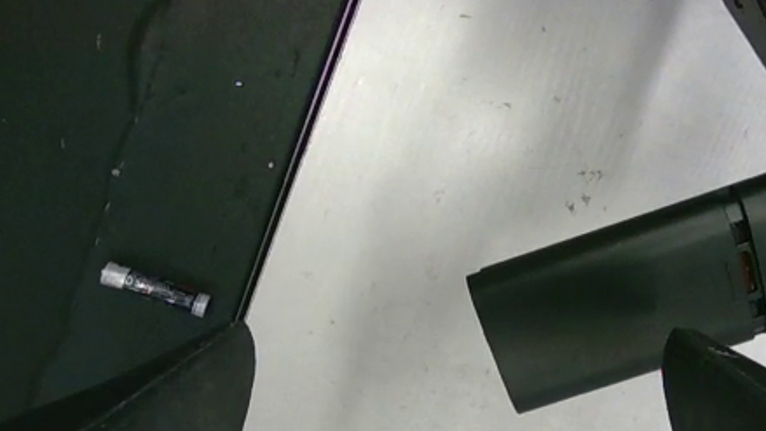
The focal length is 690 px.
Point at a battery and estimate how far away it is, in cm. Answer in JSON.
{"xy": [117, 278], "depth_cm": 28.0}
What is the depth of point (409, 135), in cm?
28.8
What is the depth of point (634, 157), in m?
0.300
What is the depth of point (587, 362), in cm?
16.2
